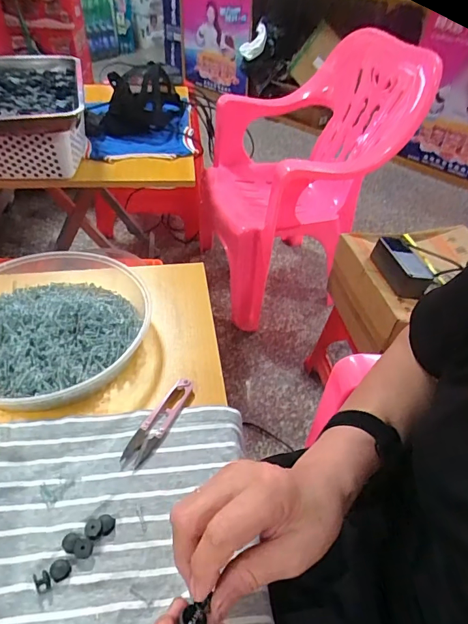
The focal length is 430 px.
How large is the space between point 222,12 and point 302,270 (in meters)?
1.52

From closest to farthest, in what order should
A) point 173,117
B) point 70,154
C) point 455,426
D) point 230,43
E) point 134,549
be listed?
point 455,426 < point 134,549 < point 70,154 < point 173,117 < point 230,43

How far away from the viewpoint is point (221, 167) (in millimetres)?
1288

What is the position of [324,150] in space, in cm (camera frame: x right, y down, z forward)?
(26.5, -47.0, 125.3)

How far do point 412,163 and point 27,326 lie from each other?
1.99m

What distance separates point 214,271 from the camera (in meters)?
1.43

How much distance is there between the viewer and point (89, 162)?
2.880 feet

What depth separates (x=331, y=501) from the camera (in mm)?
289

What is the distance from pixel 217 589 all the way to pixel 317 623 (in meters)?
0.20

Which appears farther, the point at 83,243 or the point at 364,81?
the point at 83,243

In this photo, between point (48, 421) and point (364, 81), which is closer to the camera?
point (48, 421)

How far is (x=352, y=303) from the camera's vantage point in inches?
31.53

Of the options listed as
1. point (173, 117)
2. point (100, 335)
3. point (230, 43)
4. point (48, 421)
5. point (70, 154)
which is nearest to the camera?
point (48, 421)

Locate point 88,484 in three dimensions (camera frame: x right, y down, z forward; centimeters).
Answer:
(-12.5, 14.9, 37.1)

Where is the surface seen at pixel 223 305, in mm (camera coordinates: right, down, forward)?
(-33, -19, 1301)

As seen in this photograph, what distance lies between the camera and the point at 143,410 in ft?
1.38

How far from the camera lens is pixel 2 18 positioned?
1.42 m

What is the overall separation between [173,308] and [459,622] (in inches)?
15.73

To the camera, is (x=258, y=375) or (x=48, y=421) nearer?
(x=48, y=421)

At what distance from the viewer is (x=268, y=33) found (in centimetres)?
218.2

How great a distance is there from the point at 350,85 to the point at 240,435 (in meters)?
1.10

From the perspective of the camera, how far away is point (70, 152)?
820mm

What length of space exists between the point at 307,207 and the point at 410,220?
2.796 ft
